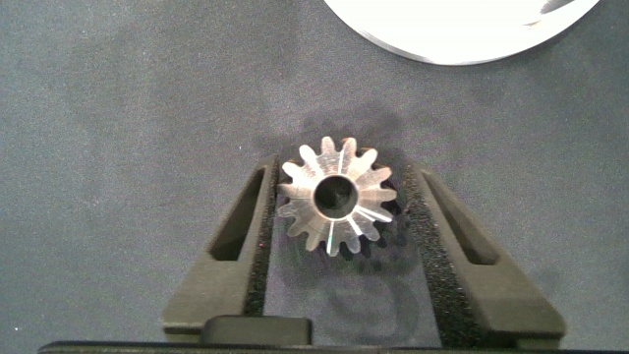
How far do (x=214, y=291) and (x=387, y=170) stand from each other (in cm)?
7.1

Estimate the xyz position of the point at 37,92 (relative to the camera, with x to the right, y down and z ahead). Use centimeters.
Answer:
(-11.3, -3.4, 12.9)

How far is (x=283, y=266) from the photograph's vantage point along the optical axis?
13.9 cm

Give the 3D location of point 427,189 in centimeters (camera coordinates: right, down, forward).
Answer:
(3.6, 0.4, 10.2)

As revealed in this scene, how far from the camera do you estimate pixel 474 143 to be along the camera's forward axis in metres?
0.135

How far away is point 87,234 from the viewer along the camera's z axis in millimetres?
136

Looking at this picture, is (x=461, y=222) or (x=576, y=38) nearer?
(x=461, y=222)

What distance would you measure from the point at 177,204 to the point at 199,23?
0.075m

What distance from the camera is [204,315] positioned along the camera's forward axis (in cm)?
6.6

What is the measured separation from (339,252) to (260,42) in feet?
0.306

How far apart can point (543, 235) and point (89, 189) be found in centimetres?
19.7

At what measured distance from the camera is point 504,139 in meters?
0.135

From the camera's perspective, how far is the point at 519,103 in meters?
0.133

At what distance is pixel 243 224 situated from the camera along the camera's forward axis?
0.091 m

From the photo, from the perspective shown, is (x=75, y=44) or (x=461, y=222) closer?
(x=461, y=222)

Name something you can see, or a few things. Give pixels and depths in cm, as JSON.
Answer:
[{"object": "gear", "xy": [337, 196], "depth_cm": 12.3}]

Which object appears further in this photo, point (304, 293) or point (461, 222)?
point (304, 293)

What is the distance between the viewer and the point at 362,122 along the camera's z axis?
0.133 meters
